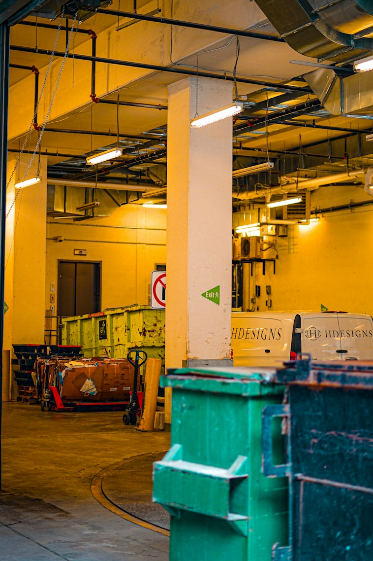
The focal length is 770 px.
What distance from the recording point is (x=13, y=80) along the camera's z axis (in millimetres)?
16601

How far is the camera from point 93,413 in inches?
613

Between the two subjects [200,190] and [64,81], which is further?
[64,81]

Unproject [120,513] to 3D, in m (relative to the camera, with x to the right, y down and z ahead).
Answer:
(-0.61, 2.13, 7.15)

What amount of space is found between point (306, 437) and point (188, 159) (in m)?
8.89

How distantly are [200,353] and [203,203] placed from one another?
2396mm

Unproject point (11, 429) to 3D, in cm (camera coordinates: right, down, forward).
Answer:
(-289, 245, 1285)

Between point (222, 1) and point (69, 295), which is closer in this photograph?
point (222, 1)

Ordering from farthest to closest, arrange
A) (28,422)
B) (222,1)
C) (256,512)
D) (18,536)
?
(28,422) → (222,1) → (18,536) → (256,512)

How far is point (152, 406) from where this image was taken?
41.6ft

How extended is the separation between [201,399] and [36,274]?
1489 centimetres

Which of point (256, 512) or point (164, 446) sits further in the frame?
point (164, 446)

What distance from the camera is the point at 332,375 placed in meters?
3.75

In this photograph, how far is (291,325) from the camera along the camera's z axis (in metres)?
11.6

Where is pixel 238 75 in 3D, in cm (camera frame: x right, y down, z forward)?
(87, -338, 1264)

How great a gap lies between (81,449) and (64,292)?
14213 millimetres

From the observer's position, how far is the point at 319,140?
20.3 meters

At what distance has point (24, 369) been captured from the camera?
694 inches

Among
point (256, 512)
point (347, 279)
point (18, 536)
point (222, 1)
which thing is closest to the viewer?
point (256, 512)

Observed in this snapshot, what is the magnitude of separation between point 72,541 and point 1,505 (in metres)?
1.48

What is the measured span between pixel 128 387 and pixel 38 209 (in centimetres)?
535

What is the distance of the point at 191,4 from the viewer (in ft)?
37.1

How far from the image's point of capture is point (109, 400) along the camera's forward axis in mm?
16017
